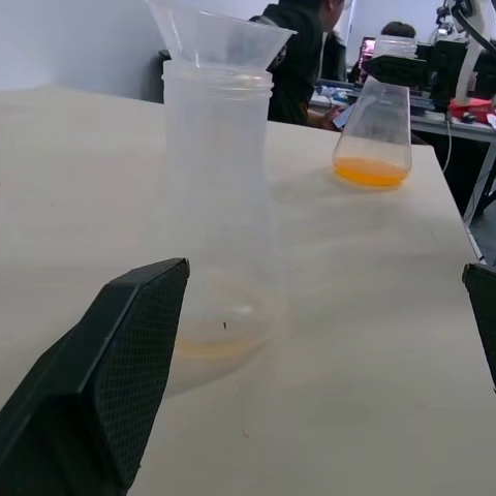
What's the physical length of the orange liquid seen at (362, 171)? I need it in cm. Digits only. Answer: 7.9
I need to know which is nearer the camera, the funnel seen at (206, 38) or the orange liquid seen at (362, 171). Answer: funnel
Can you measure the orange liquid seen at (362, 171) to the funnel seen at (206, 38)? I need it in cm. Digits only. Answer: 33.7
